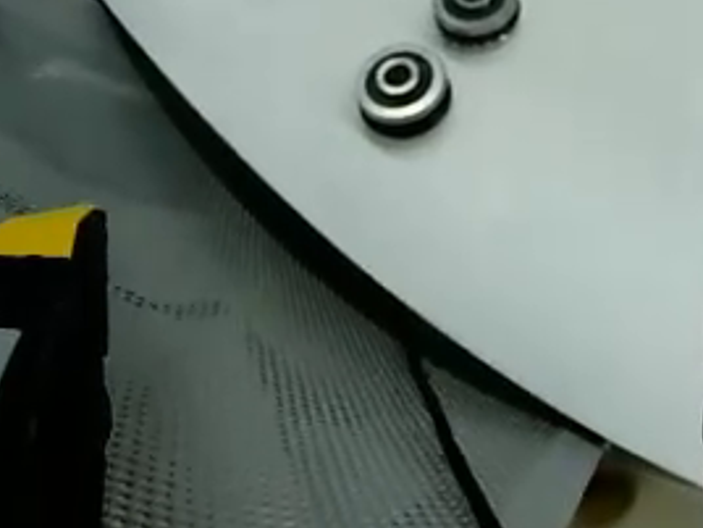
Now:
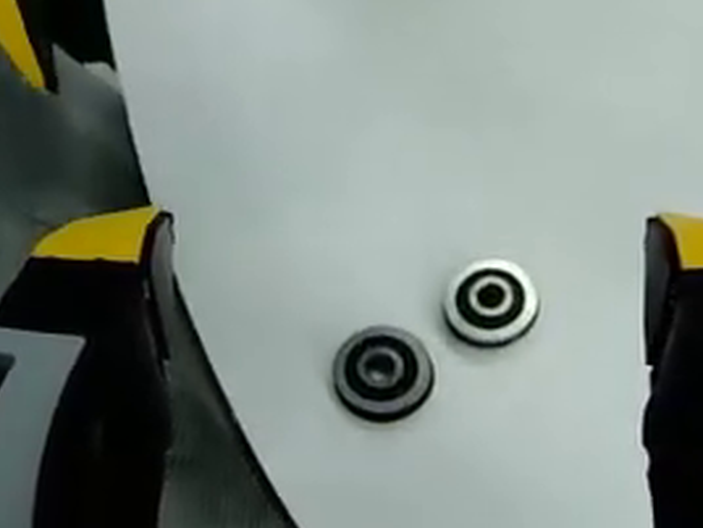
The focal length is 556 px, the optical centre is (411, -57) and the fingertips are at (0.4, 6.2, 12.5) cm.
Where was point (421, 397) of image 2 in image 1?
[437, 102]
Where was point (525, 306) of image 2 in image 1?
[507, 0]
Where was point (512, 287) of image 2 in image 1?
out of view
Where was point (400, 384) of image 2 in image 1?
[417, 88]
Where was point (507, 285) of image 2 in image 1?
out of view
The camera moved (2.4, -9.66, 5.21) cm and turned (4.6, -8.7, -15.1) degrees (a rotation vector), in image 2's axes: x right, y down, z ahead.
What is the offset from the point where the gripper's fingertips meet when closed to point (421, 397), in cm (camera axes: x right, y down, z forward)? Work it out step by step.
In image 1: (437, 102)
Lens distortion: too large to triangulate
Depth ≈ 17.2 cm
Right of the camera ≈ 0.4 cm
Down from the camera ≈ 18.6 cm
From the fingertips = (right, down, depth) - fingertips = (0.4, 18.6, 17.2) - (0.4, 6.2, 12.5) = (0.0, 12.4, 4.7) cm
Would the fingertips close on that exact spot? no
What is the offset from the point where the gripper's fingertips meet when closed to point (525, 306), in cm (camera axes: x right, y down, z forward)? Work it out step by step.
In image 1: (507, 0)
Lens distortion: too large to triangulate
Depth ≈ 20.1 cm
Right of the camera ≈ 5.0 cm
Down from the camera ≈ 15.8 cm
From the fingertips = (right, down, depth) - fingertips = (5.0, 15.8, 20.1) - (0.4, 6.2, 12.5) = (4.6, 9.6, 7.6) cm
Would the fingertips close on that exact spot? no
